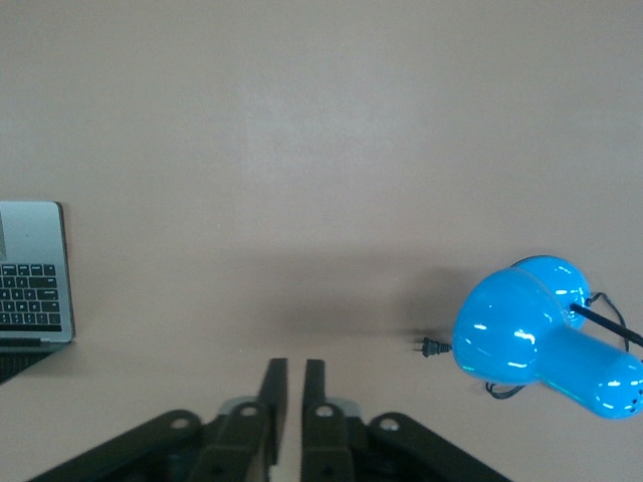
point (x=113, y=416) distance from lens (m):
0.606
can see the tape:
no
